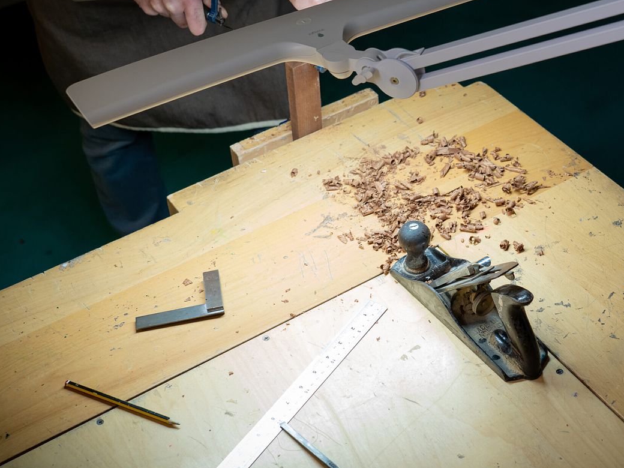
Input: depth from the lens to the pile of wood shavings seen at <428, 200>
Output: That's 182.3 cm.
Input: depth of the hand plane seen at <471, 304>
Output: That's 162.6 cm.
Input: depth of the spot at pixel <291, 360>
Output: That's 162.9 cm.
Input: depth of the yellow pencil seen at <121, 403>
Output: That's 158.3 cm.
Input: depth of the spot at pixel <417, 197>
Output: That's 183.0 cm.
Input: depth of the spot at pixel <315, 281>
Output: That's 172.7 cm.
